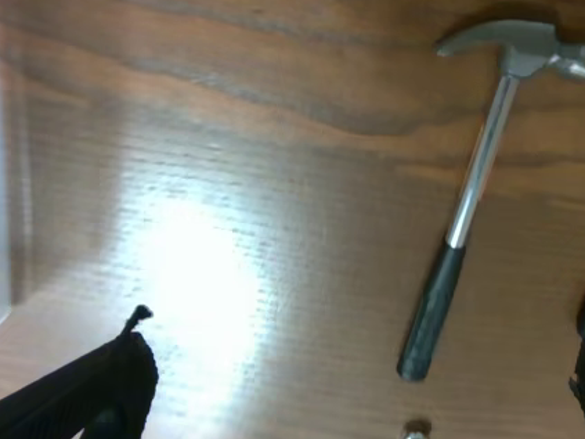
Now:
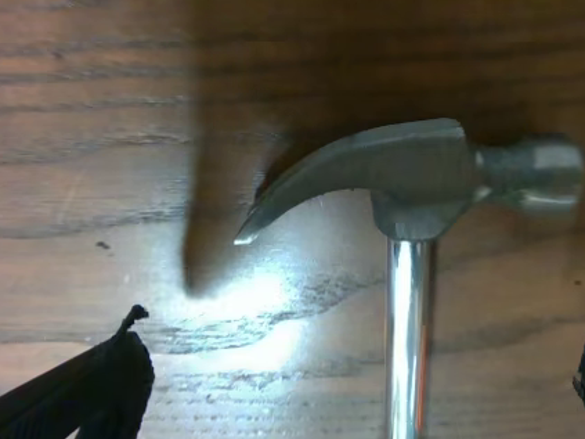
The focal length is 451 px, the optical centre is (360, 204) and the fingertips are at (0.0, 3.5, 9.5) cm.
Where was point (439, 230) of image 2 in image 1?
[531, 72]
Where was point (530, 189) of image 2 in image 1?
[576, 61]
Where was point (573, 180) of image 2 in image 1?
out of view
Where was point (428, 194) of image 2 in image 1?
[531, 51]
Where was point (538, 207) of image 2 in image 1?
[576, 74]
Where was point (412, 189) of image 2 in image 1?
[525, 47]
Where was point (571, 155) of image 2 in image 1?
out of view
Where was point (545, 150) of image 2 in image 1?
out of view
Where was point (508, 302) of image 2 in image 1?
[540, 139]
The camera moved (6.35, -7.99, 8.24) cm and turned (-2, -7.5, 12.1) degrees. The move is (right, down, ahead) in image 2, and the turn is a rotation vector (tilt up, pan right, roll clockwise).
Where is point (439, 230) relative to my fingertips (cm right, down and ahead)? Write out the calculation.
Match in image 1: (531, 72)
Lens distortion: small
With the camera's turn undone = (531, 72) rotated by (2, 7.5, -12.1) degrees = (568, 5)
Disparity in y = 5 - 230 = -225 px
Pixels from centre = 5 - 204 = -199 px
Depth = (focal length * move down - pixels from centre * move ahead) / disparity = (451 * (-7.99) - (-199) * 8.24) / (-225) = (-3603.49 - (-1639.76)) / (-225) = -1963.73 / (-225) = 8.7 cm
Right of the camera = (x - centre x) * depth / focal length = (439 - 360) * 8.7 / 451 = 1.5 cm
Down from the camera = (y - centre y) * depth / focal length = (230 - 204) * 8.7 / 451 = 0.5 cm
Offset = (right, down, depth) - fingertips = (1.5, 0.5, 8.7) - (0.0, 3.5, 9.5) = (1.5, -3.0, -0.8) cm
If I closed now, would that point be between the fingertips? no
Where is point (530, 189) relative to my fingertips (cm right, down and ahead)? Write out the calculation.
Match in image 1: (576, 61)
Lens distortion: small
With the camera's turn undone = (576, 61) rotated by (2, 7.5, -12.1) degrees = (616, -20)
Disparity in y = -20 - 189 = -209 px
Pixels from centre = -20 - 204 = -224 px
Depth = (focal length * move down - pixels from centre * move ahead) / disparity = (451 * (-7.99) - (-224) * 8.24) / (-209) = (-3603.49 - (-1845.76)) / (-209) = -1757.73 / (-209) = 8.4 cm
Right of the camera = (x - centre x) * depth / focal length = (530 - 360) * 8.4 / 451 = 3.2 cm
Down from the camera = (y - centre y) * depth / focal length = (189 - 204) * 8.4 / 451 = -0.3 cm
Offset = (right, down, depth) - fingertips = (3.2, -0.3, 8.4) - (0.0, 3.5, 9.5) = (3.2, -3.8, -1.1) cm
If I closed now, would that point be between the fingertips? no
